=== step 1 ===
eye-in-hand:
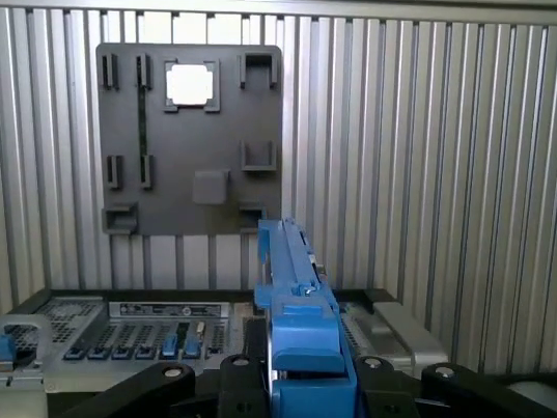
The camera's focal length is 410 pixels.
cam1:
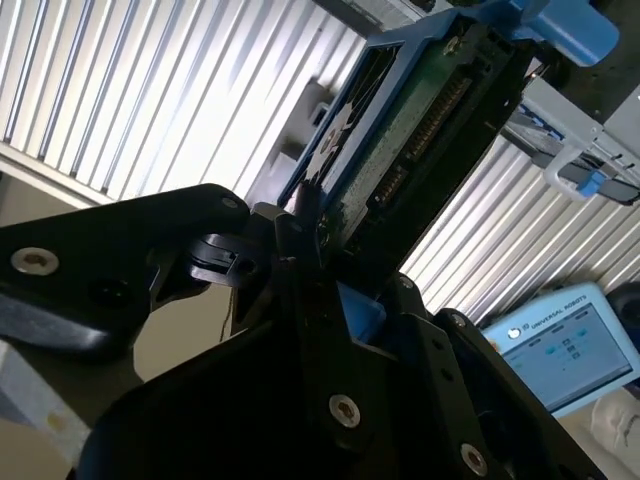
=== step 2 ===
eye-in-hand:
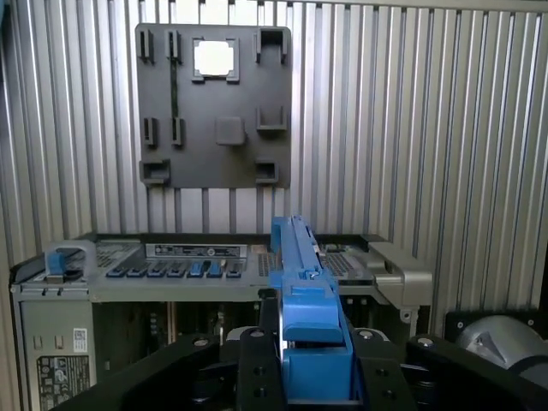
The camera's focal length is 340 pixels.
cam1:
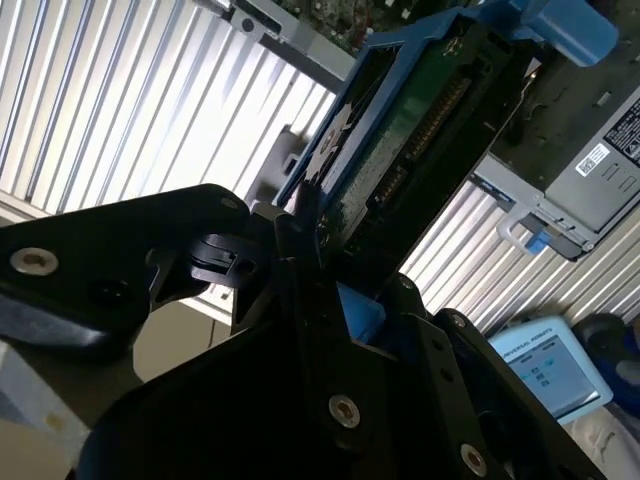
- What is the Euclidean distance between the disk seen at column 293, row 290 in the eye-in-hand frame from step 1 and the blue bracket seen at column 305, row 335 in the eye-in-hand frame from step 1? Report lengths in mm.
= 29
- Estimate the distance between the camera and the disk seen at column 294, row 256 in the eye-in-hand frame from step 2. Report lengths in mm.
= 168
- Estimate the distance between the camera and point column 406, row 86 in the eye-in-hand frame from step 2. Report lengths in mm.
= 490
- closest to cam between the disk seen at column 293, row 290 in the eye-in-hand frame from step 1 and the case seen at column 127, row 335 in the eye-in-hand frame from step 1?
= disk
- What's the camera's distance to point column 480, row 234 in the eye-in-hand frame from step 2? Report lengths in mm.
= 531
